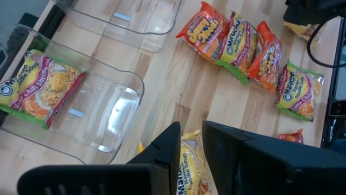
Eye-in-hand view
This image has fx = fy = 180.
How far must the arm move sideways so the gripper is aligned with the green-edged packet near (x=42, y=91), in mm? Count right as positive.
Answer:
-262
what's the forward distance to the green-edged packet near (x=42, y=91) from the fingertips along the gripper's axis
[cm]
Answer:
21.8
